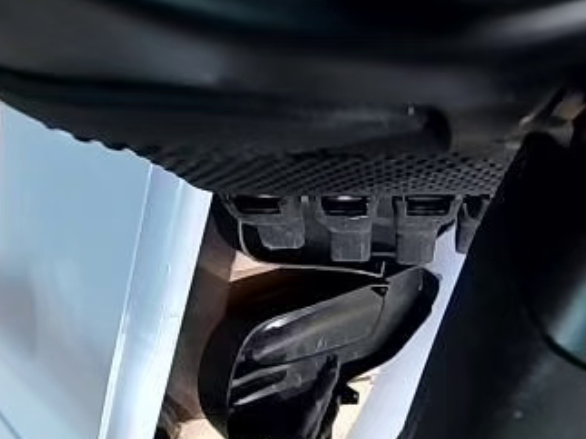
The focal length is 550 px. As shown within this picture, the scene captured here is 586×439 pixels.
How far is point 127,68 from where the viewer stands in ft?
0.18

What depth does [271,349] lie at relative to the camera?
0.43 meters

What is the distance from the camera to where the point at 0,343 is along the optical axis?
1.712ft

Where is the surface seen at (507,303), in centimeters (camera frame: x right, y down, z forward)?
(2.3, 0.9, 5.6)

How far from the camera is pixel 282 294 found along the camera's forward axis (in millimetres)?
438

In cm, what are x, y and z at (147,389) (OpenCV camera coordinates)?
(-8.2, 9.8, 32.3)

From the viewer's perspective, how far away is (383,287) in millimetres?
506

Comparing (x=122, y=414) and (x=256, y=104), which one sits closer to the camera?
(x=256, y=104)

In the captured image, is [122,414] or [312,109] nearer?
[312,109]

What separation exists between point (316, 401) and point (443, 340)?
0.40m

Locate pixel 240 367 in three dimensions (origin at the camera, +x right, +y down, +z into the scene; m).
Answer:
(-0.039, 0.112, 0.412)

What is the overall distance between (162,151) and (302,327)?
1.261 feet

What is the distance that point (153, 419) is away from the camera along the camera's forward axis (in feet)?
1.09

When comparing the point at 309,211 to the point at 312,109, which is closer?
the point at 312,109

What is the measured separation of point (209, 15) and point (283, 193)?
4.9 cm

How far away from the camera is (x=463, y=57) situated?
0.152 ft

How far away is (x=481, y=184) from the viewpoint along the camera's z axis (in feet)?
0.28

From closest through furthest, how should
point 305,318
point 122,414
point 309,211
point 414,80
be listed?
1. point 414,80
2. point 309,211
3. point 122,414
4. point 305,318

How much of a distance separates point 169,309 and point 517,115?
0.906 feet

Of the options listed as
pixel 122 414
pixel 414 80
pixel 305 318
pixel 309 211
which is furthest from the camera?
pixel 305 318

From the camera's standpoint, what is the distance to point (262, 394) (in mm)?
431
